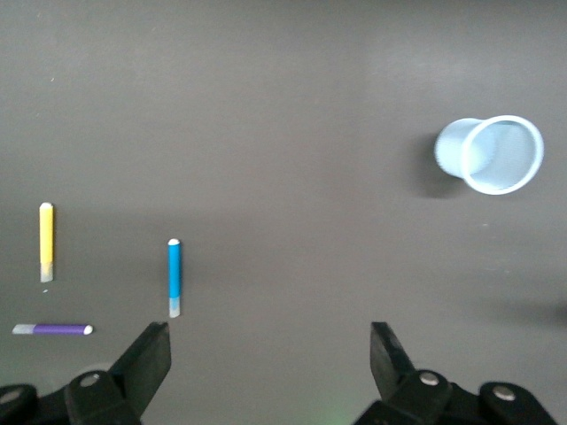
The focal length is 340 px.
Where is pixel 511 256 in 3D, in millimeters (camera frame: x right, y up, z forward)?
(342, -65, 516)

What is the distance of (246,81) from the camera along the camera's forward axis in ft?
1.544

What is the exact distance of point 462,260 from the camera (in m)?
0.522

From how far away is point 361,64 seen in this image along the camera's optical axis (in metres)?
0.458

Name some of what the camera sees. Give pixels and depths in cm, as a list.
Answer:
- blue marker [174,277]: 54.1 cm
- blue cup [493,154]: 45.9 cm

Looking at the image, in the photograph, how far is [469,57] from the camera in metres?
0.449

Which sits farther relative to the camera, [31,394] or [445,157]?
[445,157]

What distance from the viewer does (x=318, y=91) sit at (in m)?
0.470

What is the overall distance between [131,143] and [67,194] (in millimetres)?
134

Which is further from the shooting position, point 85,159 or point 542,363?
point 542,363

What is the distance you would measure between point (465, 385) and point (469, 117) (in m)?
0.442

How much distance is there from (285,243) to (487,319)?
13.65 inches

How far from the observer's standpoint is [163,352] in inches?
5.85

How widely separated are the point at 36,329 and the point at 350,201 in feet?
1.865

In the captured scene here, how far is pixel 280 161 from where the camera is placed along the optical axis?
49.6 cm

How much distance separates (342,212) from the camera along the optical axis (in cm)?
51.1

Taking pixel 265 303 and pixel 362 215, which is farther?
pixel 265 303

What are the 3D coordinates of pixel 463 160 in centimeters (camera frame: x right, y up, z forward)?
(20.2, 6.0, 38.8)
